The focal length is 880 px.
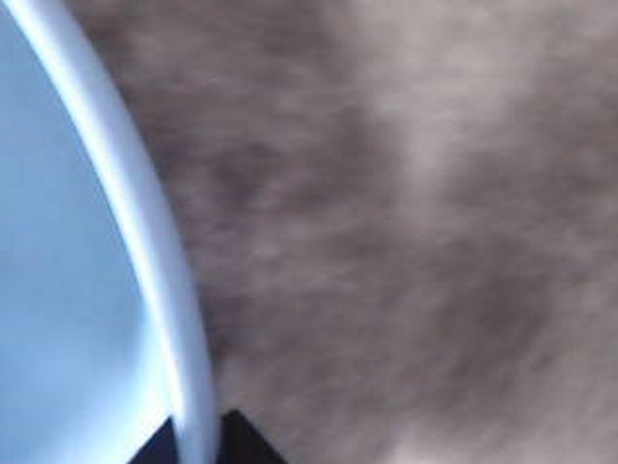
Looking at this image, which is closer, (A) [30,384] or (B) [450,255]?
(B) [450,255]

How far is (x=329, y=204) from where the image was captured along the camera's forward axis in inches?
4.88

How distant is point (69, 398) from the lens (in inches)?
5.44

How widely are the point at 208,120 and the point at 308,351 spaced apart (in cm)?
3.7

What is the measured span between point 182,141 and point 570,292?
59 millimetres

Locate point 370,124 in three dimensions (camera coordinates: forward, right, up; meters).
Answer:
(0.119, 0.008, 0.014)

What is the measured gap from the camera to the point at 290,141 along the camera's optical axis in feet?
0.409

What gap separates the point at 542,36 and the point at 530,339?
0.123ft

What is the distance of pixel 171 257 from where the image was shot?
0.402 ft

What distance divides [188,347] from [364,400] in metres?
0.027

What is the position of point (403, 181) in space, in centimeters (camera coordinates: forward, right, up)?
(11.9, 1.2, 0.7)

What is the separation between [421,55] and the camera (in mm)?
115

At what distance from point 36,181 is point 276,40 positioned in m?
0.043

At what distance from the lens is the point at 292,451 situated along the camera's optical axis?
136 mm

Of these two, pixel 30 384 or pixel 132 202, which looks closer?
pixel 132 202

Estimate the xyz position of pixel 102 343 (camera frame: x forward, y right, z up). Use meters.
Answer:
(0.133, -0.032, -0.017)

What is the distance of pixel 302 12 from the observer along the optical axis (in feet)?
0.393

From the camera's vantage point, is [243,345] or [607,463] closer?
[607,463]

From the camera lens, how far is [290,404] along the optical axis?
0.134 metres

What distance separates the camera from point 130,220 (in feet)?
0.398

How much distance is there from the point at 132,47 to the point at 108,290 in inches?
1.48
